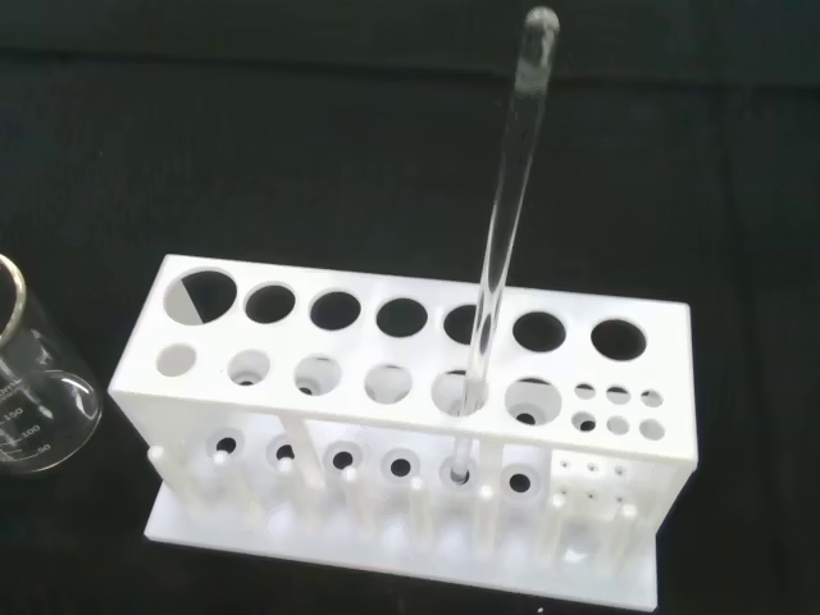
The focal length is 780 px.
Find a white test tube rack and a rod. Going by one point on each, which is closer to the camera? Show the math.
White test tube rack: at (300, 438), depth ≈ 32.4 cm
Rod: at (525, 112), depth ≈ 19.5 cm
Depths: 19.5 < 32.4
Answer: rod
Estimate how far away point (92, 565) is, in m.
0.36
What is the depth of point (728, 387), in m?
0.40
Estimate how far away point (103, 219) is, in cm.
48.0
